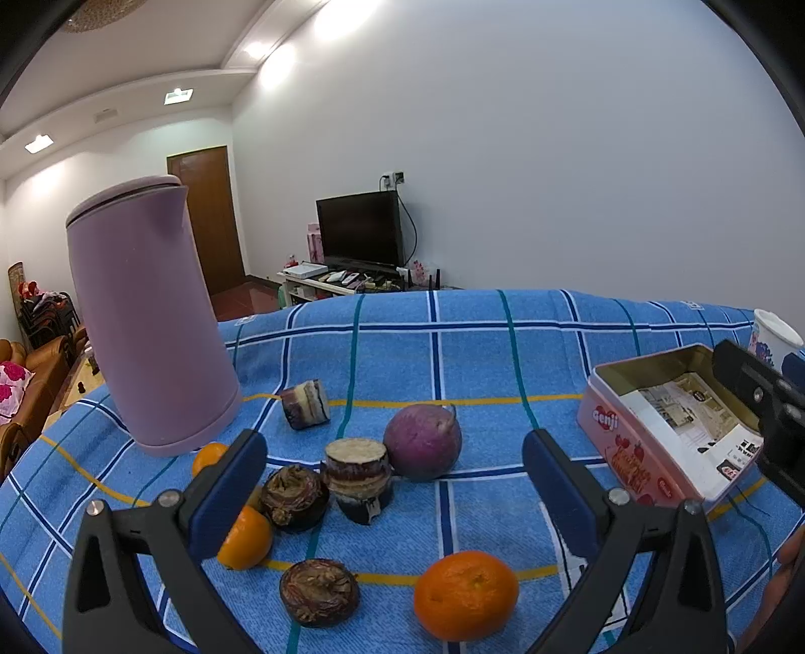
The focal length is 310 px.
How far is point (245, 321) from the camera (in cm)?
36.0
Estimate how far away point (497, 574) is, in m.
0.10
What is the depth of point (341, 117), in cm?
172.3
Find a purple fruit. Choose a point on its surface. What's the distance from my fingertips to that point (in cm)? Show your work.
Where the fingertips would meet: pixel (393, 424), depth ≈ 13.1 cm
Purple fruit: pixel (423, 436), depth ≈ 17.3 cm
Ahead = object depth − fingertip depth = 17.3 − 13.1 = 4.2 cm
Right of the fingertips ≈ 1.7 cm
Down from the fingertips ≈ 1.9 cm
Total distance = √(ahead² + right² + down²) = √(4.2² + 1.7² + 1.9²) = 4.9 cm
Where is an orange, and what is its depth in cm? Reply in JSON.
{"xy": [247, 544], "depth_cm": 12.8}
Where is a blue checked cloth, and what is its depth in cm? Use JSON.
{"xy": [378, 352], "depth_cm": 29.6}
